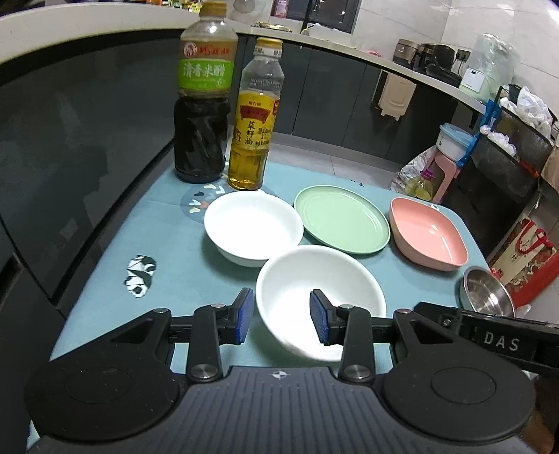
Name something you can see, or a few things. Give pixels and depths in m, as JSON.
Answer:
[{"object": "dark vinegar bottle", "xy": [203, 105], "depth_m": 0.301}, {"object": "larger white bowl", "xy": [286, 297], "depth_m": 0.249}, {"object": "smaller white bowl", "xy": [253, 227], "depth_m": 0.309}, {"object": "oil bottle", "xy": [253, 122], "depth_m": 0.313}]

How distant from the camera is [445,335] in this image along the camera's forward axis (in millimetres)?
71

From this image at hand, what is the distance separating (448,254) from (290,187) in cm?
28.4

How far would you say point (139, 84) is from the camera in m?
0.405

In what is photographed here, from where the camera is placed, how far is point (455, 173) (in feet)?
3.440

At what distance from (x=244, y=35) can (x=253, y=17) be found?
621 millimetres

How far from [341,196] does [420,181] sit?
0.977 metres

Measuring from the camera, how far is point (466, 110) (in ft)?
4.199

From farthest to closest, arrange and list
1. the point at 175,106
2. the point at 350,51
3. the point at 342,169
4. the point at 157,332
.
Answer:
the point at 342,169, the point at 350,51, the point at 175,106, the point at 157,332

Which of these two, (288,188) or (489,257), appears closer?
(288,188)

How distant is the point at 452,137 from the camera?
101.4 centimetres

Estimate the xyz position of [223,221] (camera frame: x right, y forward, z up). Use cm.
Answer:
(-6.3, 28.8, 1.5)

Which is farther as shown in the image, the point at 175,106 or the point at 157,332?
the point at 175,106

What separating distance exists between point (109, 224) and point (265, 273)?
1.259 ft

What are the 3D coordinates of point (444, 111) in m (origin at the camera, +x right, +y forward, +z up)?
(1.129, 1.380, 0.840)

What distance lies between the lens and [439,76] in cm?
107.0

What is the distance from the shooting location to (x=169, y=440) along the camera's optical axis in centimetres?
3.6

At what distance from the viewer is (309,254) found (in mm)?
254
